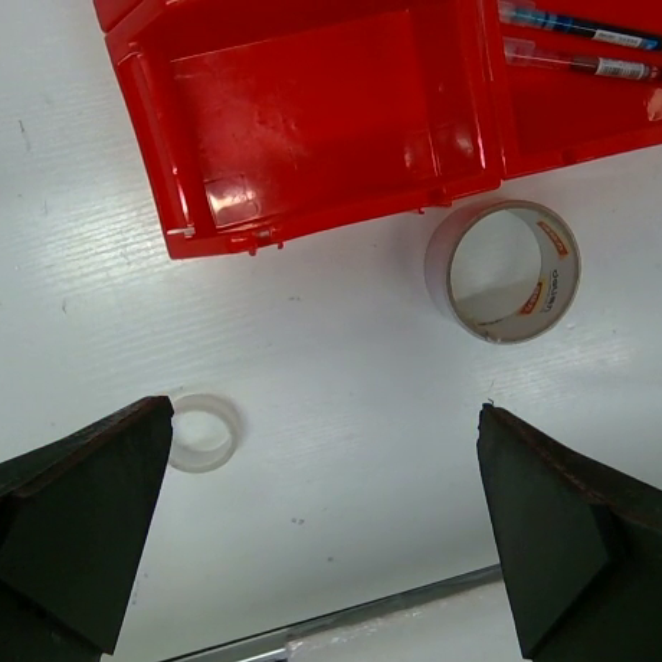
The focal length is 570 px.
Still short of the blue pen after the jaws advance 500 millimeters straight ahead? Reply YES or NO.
NO

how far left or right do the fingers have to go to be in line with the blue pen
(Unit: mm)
Approximately 155 millimeters right.

